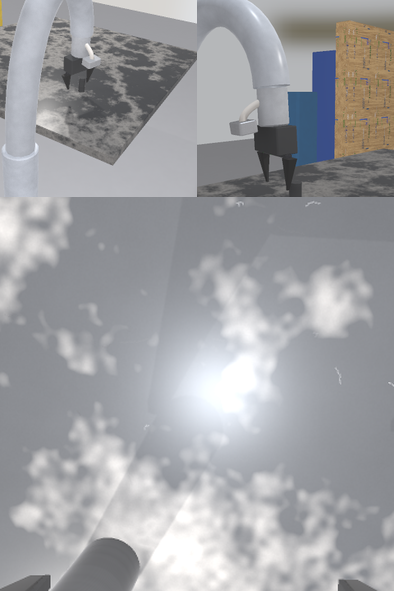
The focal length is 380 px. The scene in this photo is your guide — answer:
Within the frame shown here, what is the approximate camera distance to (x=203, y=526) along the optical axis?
0.145 meters

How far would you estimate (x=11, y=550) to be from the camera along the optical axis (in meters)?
0.154

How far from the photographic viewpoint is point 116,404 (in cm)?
14.4

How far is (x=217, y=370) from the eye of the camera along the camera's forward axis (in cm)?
13.9

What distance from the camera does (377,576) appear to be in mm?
139

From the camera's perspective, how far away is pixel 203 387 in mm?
140

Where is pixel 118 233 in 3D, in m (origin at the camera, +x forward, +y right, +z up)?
(0.139, -0.027, 0.055)

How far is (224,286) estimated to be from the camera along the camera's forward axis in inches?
5.38

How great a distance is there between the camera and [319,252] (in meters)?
0.132

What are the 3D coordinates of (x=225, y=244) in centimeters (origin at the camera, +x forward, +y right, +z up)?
(13.6, 1.0, 5.1)

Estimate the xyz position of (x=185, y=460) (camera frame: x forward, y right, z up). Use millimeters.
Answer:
(143, -4, -25)

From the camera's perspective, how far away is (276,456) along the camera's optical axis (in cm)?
13.9
